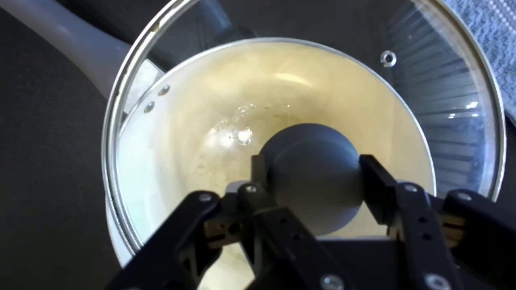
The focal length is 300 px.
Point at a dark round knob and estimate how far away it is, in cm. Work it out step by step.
Pixel: (314, 181)
Endpoints: (269, 139), (358, 209)
Size in pixels = sqrt((358 - 269)^2 + (209 - 139)^2) = 113 px
True size ≈ 5.9 cm
Depth = focal length * true size / size in pixels = 300 * 5.9 / 113 = 15.7 cm
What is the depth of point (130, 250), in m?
0.222
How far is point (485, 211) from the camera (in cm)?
10.8
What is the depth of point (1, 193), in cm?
30.6
